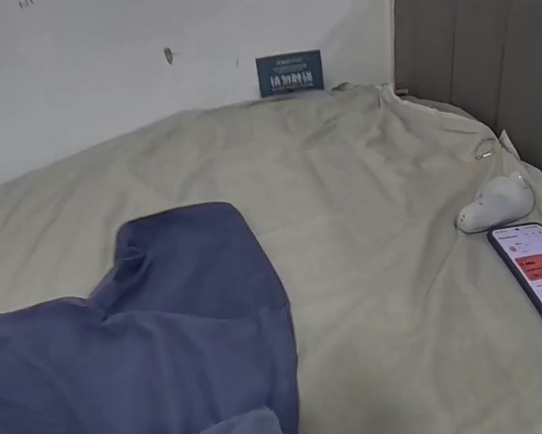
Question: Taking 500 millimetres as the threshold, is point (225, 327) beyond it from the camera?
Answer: No.

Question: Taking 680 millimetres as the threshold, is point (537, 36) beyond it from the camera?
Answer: No.

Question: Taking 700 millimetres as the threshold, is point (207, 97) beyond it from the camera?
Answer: Yes.

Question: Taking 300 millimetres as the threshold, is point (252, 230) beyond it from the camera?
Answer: Yes.

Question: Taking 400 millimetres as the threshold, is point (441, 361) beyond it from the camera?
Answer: No.

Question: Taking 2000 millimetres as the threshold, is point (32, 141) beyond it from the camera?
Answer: No.

